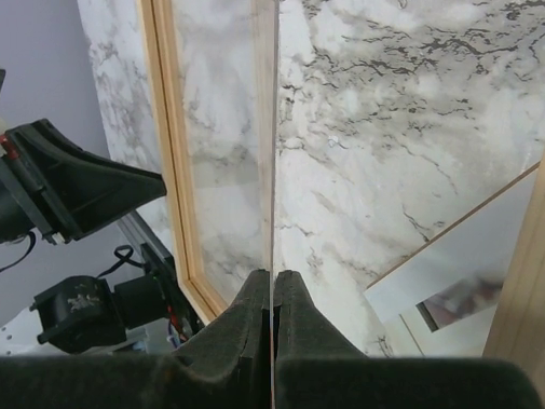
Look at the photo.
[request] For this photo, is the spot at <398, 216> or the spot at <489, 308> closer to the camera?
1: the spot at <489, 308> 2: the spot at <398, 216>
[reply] 1
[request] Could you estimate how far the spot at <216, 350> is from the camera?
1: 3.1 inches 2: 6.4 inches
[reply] 1
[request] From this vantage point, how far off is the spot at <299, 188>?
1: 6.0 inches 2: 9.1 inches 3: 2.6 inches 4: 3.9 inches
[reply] 2
